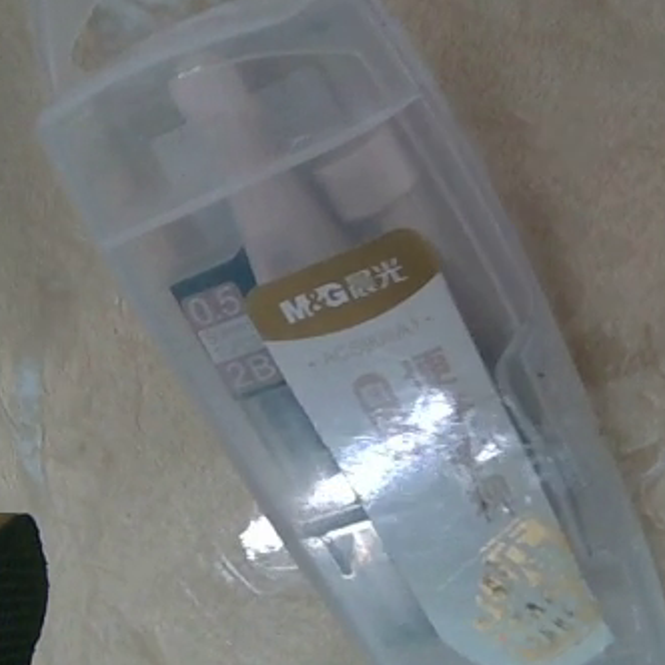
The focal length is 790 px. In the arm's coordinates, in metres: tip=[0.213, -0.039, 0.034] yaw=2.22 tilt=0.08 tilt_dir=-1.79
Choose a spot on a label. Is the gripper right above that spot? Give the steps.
Label: at (421, 473)
Going straight down, the gripper lands at: (374, 511)
Gap right in the picture ≈ 0.006 m
Gap up in the picture ≈ 0.006 m
Picture right, in the arm's axes = (cos(yaw), sin(yaw)) = (cos(2.22), sin(2.22)) = (-0.605, 0.797)
Picture up, in the arm's axes = (-sin(yaw), cos(yaw)) = (-0.797, -0.605)
Move = gap right · picture right + gap up · picture up = 0.006 · (-0.605, 0.797) + 0.006 · (-0.797, -0.605) = (-0.008, 0.001) m
Goal = tip + move = (0.213, -0.039) + (-0.008, 0.001) = (0.205, -0.038) m
Distance to move = √((-0.008)² + 0.001²) = 0.008 m
Lined up (within 0.02 m)? 0.008 < 0.02, so yes
